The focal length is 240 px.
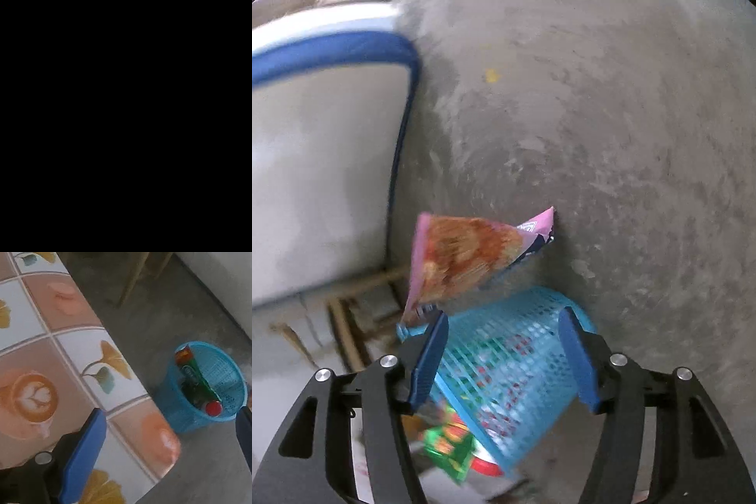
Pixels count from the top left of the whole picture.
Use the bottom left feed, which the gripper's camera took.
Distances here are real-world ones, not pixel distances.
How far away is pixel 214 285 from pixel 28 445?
1.299m

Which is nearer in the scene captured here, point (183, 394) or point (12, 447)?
point (12, 447)

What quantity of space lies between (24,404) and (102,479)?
85 mm

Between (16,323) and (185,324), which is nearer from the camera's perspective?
(16,323)

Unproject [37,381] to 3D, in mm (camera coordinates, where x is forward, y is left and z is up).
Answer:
(198, 78, -4)

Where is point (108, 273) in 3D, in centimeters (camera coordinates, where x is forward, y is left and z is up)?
(105.8, 9.5, 48.9)

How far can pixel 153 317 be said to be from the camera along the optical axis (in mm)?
1000

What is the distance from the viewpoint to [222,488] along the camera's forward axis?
0.695 meters

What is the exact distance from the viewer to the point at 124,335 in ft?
2.960

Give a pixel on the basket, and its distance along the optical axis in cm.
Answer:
(210,392), 54.7 cm

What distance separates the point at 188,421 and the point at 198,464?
0.185 metres

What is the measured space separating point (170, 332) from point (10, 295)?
823mm

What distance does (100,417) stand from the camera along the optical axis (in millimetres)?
115

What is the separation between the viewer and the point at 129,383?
0.241 metres

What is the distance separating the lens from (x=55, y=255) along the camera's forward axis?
0.311 m

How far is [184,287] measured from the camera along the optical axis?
119.3 centimetres

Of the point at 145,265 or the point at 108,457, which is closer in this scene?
the point at 108,457

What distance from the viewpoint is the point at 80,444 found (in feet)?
0.306
